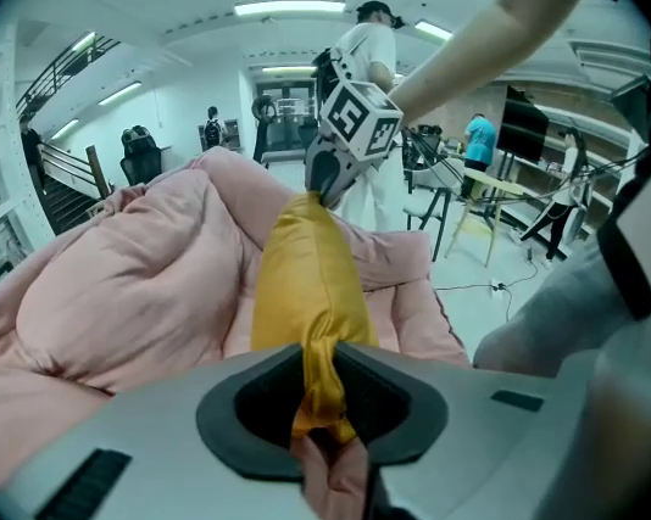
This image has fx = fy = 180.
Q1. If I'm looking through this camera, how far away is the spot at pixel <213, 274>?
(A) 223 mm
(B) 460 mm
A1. (A) 223 mm

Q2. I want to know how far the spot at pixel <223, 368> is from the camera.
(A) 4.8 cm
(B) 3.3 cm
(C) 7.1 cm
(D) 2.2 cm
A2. (C) 7.1 cm

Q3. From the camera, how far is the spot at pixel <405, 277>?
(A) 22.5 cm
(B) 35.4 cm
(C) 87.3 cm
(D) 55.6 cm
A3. (D) 55.6 cm

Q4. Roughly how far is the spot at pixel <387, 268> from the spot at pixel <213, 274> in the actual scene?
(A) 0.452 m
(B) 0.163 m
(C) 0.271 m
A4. (A) 0.452 m

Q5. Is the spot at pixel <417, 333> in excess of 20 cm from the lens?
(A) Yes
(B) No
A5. (A) Yes

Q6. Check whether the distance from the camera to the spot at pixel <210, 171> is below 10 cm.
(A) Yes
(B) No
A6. (B) No

